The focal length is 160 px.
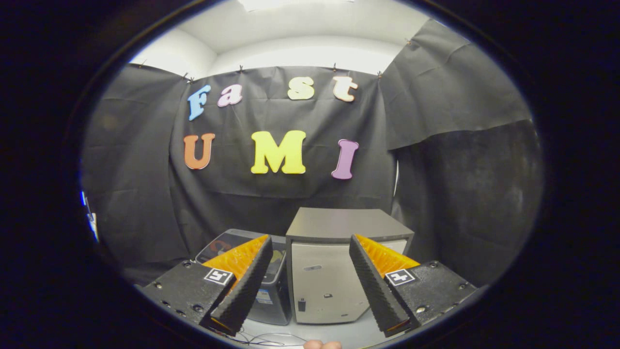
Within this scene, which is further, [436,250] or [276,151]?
[276,151]

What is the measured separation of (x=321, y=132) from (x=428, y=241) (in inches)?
39.83

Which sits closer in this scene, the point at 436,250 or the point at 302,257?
the point at 302,257

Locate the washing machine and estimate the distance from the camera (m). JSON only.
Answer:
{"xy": [334, 271], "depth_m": 0.376}

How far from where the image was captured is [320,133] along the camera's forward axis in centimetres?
97.3

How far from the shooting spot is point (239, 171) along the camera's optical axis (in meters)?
0.987

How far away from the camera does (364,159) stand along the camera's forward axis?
100.4 cm

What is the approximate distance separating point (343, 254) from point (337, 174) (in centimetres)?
69.2

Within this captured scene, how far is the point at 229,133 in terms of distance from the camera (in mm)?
970

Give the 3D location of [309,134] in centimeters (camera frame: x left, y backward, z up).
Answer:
(2.7, -96.3, 33.5)

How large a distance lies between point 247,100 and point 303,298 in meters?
1.344

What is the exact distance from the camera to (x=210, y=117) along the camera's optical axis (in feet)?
3.152

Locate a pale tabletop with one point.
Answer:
(310, 334)

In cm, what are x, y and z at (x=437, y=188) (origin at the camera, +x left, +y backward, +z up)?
(-64.6, -64.6, -4.7)

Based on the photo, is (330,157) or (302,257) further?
(330,157)

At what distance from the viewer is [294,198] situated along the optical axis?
1014mm

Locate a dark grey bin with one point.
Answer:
(271, 295)

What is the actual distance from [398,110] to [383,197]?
27.61 inches

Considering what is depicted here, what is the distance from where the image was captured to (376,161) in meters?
1.001

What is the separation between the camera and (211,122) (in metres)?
0.965
